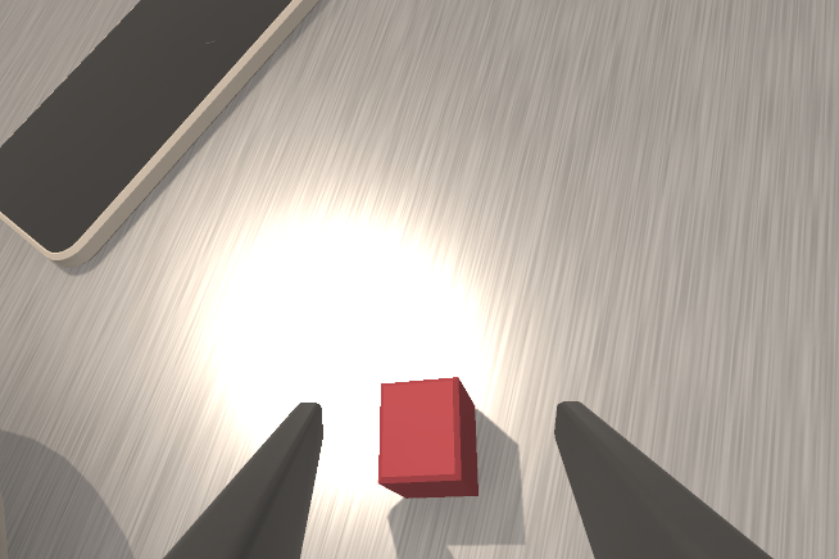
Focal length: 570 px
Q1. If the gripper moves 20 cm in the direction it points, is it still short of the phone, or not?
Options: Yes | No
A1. No

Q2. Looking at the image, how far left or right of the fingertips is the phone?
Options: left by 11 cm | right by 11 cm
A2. left by 11 cm

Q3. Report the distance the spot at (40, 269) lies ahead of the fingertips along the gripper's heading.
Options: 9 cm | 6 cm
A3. 9 cm

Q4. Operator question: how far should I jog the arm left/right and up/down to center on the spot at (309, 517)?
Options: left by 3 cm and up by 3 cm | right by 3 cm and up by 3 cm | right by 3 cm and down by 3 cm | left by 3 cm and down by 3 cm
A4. left by 3 cm and down by 3 cm

